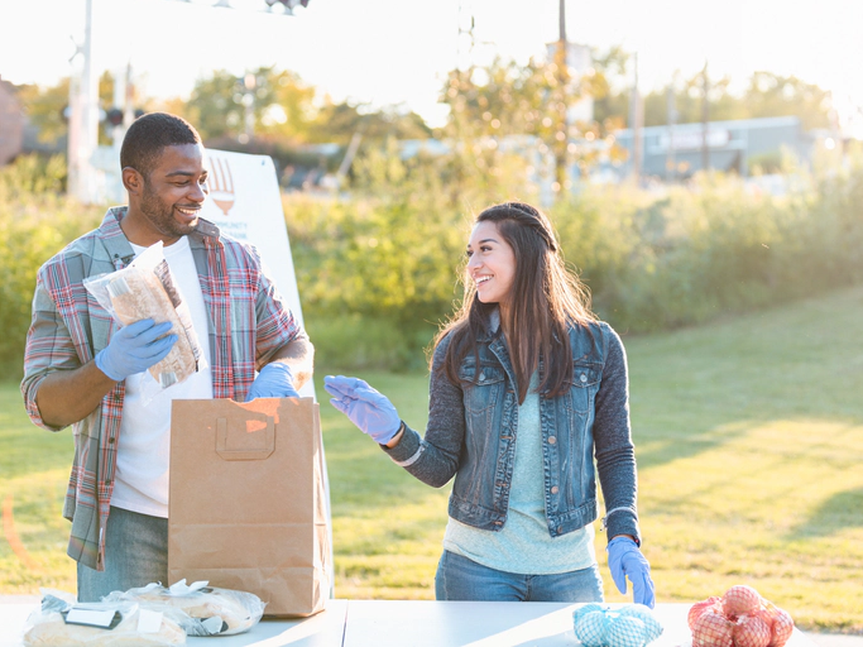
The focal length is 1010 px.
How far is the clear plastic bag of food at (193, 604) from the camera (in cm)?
196.6
